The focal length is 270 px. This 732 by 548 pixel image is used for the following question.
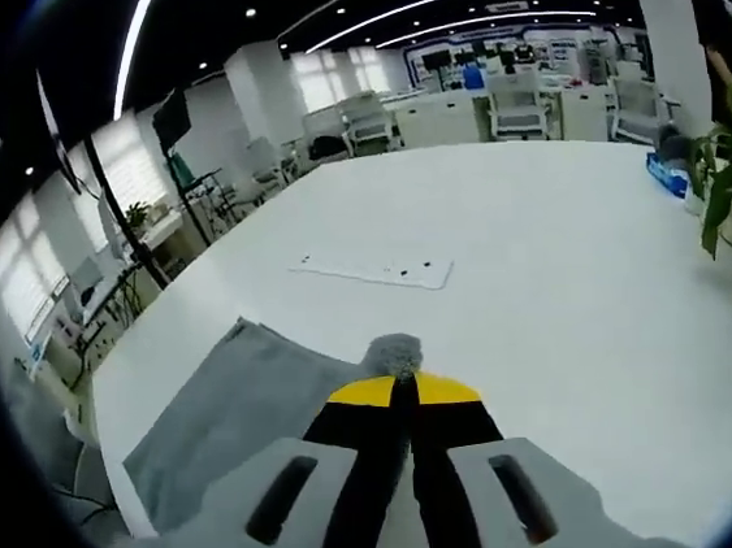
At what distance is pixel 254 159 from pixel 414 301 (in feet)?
11.876

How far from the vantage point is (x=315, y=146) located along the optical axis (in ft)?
8.054

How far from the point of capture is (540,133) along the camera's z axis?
5.701 ft

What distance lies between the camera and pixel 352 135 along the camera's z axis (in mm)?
2642

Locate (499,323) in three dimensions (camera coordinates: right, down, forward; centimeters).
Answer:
(13.6, 5.4, 25.6)

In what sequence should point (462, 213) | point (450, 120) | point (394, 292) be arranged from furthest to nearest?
point (450, 120) → point (462, 213) → point (394, 292)

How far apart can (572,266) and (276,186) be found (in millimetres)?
3282

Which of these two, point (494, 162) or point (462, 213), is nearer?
point (462, 213)

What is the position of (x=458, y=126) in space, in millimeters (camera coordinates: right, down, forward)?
(816, -1338, 2137)

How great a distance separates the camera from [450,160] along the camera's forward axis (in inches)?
26.30

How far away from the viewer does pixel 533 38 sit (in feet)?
10.579

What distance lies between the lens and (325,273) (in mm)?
438

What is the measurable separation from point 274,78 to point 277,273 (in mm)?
4555

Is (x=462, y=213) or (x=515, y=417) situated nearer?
(x=515, y=417)

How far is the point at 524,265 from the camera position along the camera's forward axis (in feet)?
0.986

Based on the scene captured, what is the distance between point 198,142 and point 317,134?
2682 mm

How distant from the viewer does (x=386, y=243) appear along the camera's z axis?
0.446 m

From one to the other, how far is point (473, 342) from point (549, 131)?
254.4 centimetres

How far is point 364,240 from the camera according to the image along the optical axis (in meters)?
0.475

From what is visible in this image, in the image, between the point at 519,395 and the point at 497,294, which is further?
the point at 497,294

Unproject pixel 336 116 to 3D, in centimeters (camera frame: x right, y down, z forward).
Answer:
(-35.7, -165.9, 256.7)

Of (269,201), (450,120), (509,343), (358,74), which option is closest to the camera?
(509,343)

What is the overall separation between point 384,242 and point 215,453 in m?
0.401
